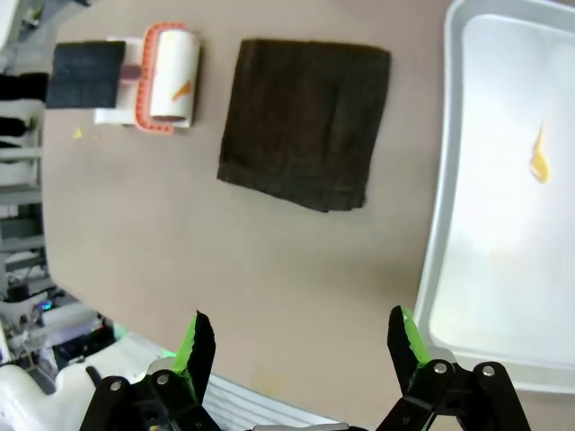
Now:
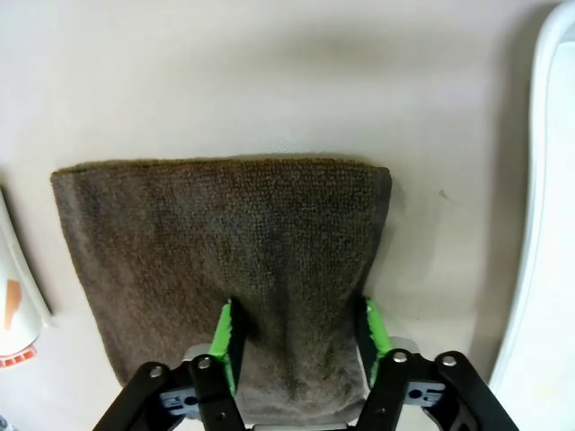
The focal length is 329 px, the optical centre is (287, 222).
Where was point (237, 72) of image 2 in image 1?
[342, 15]
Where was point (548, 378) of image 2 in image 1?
[502, 236]
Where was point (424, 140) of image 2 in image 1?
[410, 48]
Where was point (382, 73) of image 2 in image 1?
[396, 22]
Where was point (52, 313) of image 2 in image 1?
[193, 121]
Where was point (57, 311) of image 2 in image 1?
[197, 120]
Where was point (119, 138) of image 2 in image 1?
[285, 31]
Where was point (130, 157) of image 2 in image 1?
[288, 39]
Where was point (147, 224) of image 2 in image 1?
[286, 62]
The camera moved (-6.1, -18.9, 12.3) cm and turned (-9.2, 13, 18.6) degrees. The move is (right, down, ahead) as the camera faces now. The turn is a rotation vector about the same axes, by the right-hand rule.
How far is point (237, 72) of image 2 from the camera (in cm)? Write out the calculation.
Match in image 1: (342, 15)
Lens distortion: too large to triangulate
Depth ≈ 11.9 cm
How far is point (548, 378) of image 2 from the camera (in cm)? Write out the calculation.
Match in image 1: (502, 236)
Lens distortion: too large to triangulate
Depth ≈ 15.4 cm
